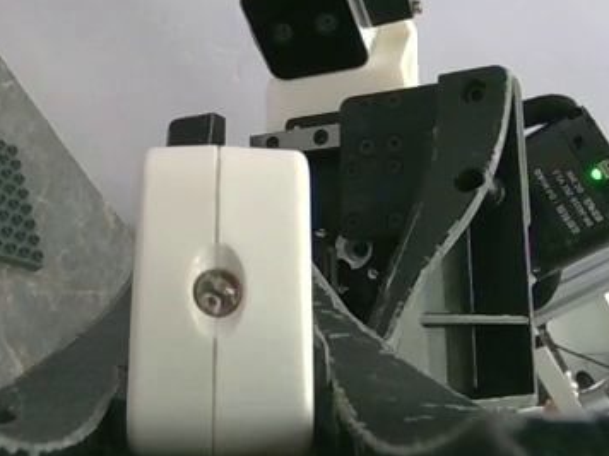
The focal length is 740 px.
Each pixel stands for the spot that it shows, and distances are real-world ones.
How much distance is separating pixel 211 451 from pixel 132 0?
2.521 ft

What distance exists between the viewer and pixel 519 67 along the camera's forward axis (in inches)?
31.07

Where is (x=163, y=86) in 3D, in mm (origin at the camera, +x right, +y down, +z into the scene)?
(-159, -159, 809)

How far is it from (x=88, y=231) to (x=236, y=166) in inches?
26.88

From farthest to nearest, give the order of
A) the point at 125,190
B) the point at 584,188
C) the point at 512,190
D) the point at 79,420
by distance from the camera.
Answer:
1. the point at 125,190
2. the point at 584,188
3. the point at 512,190
4. the point at 79,420

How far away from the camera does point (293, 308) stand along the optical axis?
0.253 ft

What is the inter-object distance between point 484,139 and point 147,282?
15.6 cm

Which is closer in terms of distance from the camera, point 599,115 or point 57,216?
point 57,216

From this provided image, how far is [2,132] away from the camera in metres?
0.672

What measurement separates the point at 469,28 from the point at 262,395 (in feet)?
2.481

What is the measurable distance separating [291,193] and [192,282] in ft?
0.047

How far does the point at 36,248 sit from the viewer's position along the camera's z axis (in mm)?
621

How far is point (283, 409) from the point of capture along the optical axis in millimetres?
75

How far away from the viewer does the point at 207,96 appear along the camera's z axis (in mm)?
813

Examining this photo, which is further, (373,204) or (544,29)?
(544,29)

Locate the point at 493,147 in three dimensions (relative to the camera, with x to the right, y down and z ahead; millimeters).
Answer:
(53, -23, 212)

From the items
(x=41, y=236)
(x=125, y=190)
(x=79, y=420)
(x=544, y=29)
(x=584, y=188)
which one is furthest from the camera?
(x=125, y=190)

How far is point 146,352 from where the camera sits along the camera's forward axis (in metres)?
0.076

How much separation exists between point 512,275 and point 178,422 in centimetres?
16.3

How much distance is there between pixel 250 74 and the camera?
0.801 meters

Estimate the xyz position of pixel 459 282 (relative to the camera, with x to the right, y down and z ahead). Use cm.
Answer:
(4.3, 1.5, 21.6)

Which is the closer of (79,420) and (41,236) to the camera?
(79,420)

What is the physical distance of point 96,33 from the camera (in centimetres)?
78.7
